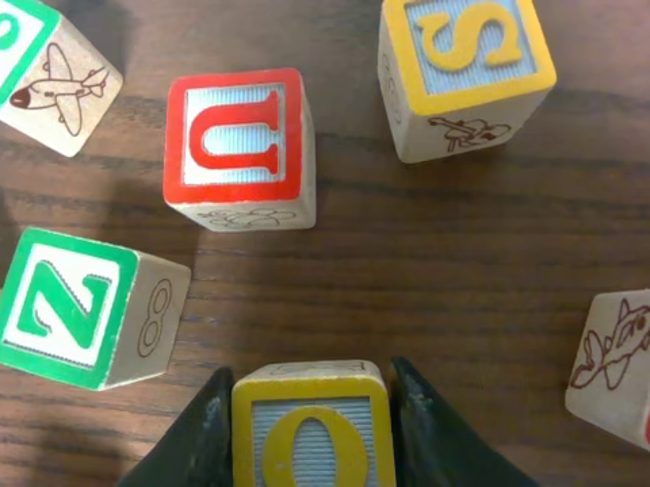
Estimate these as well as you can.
Between the point at <545, 333> and the point at <76, 300>, which is at greater depth? Answer in JSON. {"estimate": "point at <545, 333>"}
Find the distance between the point at <34, 206> and the camera. Give it in meters. A rough figure will do. Answer in JSON. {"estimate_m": 0.13}
In this picture, how far from the camera is the point at <61, 188>? Give it in meters. A rough figure will do. Answer in JSON. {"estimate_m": 0.13}
Work out which of the point at <597, 131> and the point at <226, 417> is closer to the camera. Answer in JSON. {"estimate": "point at <226, 417>"}
Estimate the distance that separates the point at <226, 417> and the point at <597, 131>. Give it in meters. A rough figure will do. Answer in JSON. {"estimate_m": 0.12}
